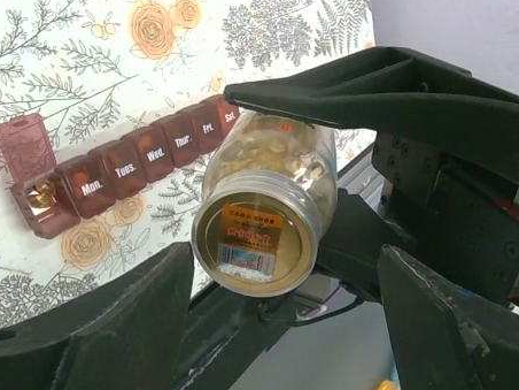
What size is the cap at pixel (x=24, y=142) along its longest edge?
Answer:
close to 1.5 inches
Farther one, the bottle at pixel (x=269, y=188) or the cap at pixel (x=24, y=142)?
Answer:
The cap is the more distant one.
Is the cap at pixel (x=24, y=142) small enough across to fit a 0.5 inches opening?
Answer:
No
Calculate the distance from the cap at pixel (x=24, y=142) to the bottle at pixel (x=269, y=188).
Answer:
Close to 8.1 inches.
